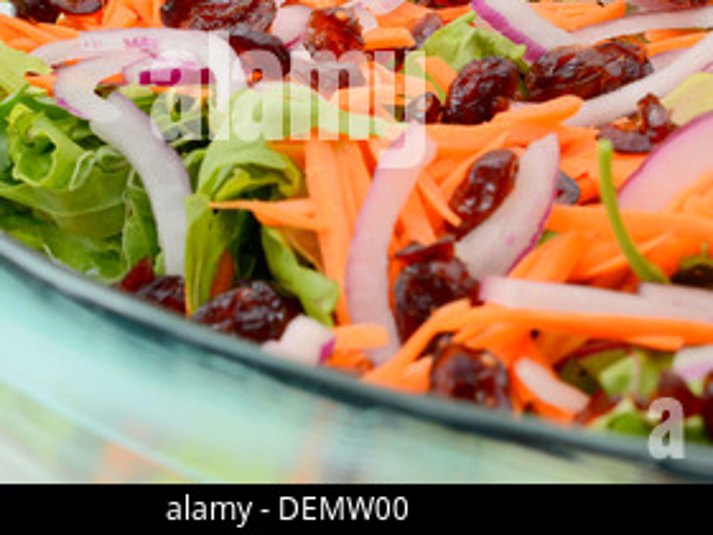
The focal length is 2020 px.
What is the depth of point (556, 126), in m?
0.310
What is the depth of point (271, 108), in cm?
30.6
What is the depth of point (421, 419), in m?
0.239
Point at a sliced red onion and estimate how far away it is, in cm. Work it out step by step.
Position in the image: (380, 235)
Edges: (367, 352), (408, 126)
Size in the image = √((408 - 367)² + (352 - 126)²) = 230 px
Actual size ≈ 3.3 cm
Depth = focal length · actual size / size in the image = 2020 · 3.3 / 230 = 29.0 cm
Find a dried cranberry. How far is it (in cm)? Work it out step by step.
Position in the image: (586, 70)
Edges: (528, 82), (648, 59)
Size in the image = √((648 - 528)² + (82 - 59)²) = 122 px
Actual size ≈ 1.9 cm
Depth = focal length · actual size / size in the image = 2020 · 1.9 / 122 = 31.5 cm
